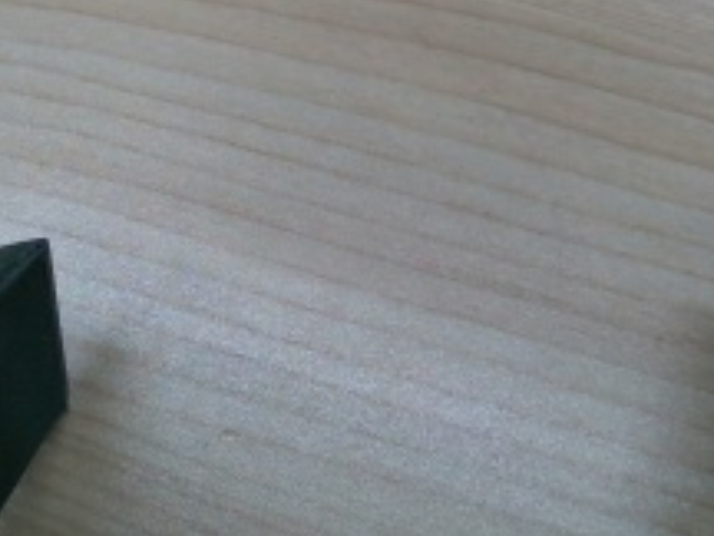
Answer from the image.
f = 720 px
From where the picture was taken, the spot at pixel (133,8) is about 12.1 centimeters away.
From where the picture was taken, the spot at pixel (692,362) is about 9.8 centimeters away.
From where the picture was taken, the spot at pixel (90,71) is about 11.6 centimeters away.
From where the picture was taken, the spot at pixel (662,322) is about 10.0 centimeters away.
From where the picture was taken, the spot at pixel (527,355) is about 9.8 centimeters away.
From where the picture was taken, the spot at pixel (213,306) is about 10.1 centimeters away.
